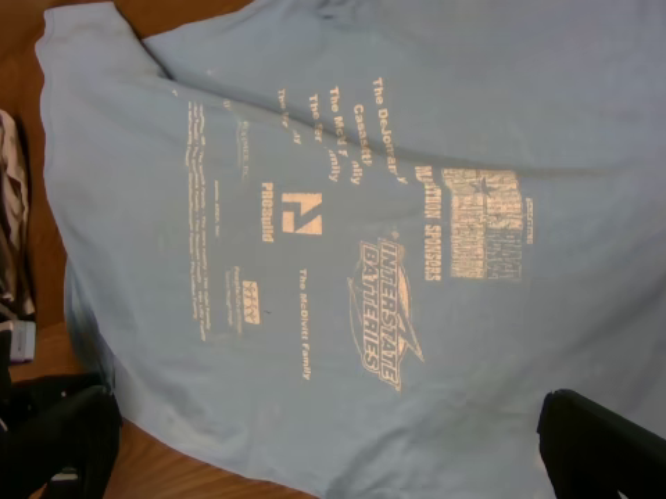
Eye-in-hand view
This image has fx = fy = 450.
Q1. What's the distance from my viewpoint to point (441, 408)? Use inches.
A1. 13.9 in

Q2. Give me the direct distance from point (407, 147) to point (526, 377). Use inches.
A2. 7.7 in

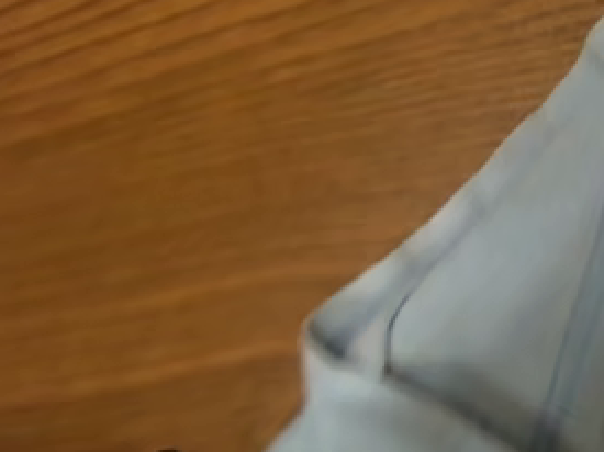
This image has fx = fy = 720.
Q3. What's the distance from my viewpoint to point (350, 349)? Use inches.
A3. 7.6 in

Q4. Give me the direct distance from point (310, 240) to point (585, 86). Use inches.
A4. 3.4 in

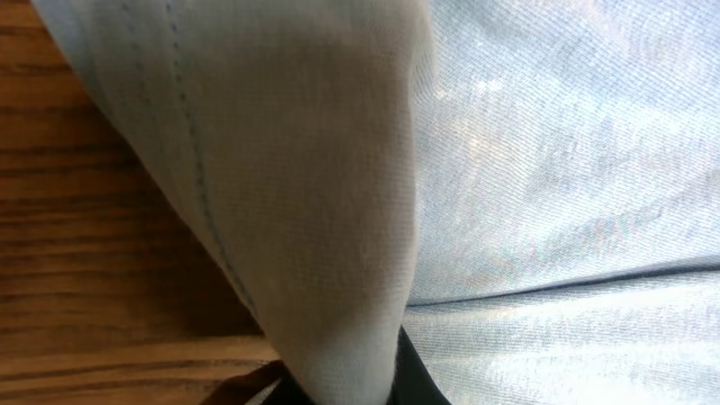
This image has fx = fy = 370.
Q5. What's the distance from my viewpoint to point (83, 246)? Use inches.
A5. 3.4 in

Q6. Give me the direct distance from point (473, 267) to point (200, 189). Use inches.
A6. 2.9 in

